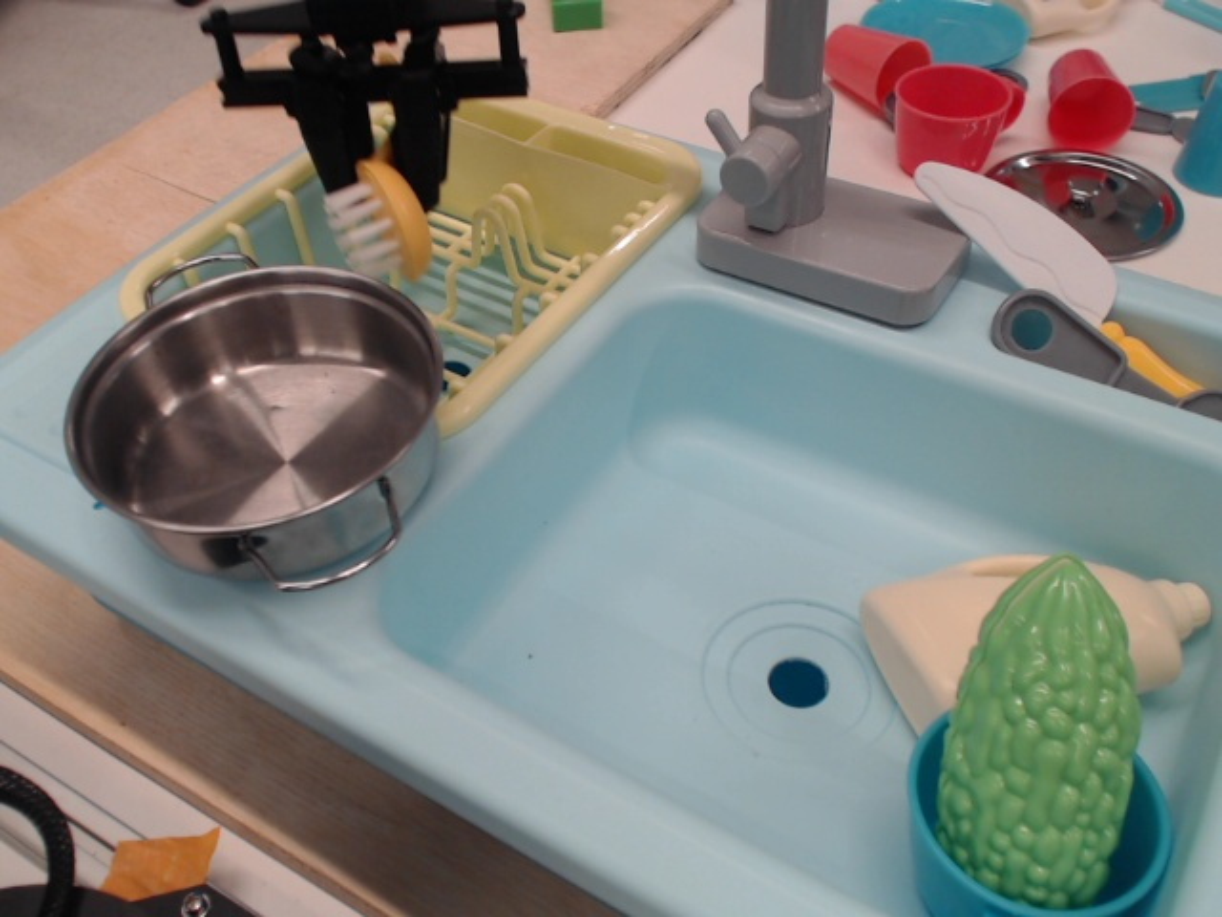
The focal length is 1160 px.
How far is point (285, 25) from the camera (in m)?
0.366
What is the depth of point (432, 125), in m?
0.379
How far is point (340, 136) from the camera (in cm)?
38.3
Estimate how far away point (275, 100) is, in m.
0.386
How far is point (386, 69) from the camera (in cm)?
38.0
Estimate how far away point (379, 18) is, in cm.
36.2
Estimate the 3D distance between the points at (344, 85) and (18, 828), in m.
0.243
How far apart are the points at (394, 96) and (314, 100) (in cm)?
2.6
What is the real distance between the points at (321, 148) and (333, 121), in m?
0.011
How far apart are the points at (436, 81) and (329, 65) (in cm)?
4.0
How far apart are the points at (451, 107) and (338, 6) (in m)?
0.050
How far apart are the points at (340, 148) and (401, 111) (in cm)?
2.5
